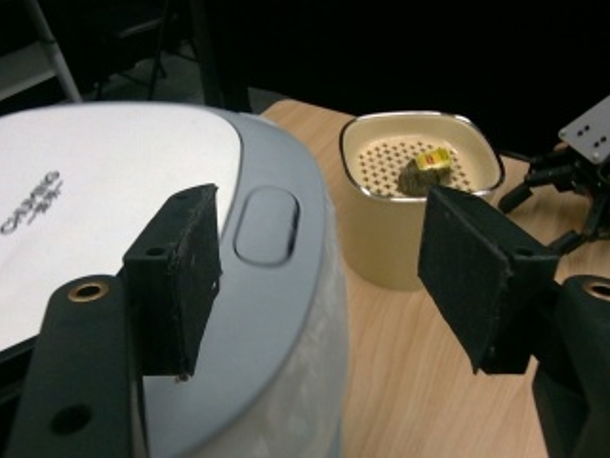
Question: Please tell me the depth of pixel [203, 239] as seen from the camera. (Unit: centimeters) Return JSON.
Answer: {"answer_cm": 9.3}

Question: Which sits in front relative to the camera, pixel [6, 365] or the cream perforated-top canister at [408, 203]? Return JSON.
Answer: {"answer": "pixel [6, 365]"}

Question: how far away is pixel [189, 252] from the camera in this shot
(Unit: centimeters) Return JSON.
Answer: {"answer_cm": 8.3}

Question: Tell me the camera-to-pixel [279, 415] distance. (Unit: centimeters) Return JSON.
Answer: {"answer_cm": 13.1}

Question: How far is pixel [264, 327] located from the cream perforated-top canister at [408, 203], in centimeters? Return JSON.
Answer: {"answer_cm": 25.1}

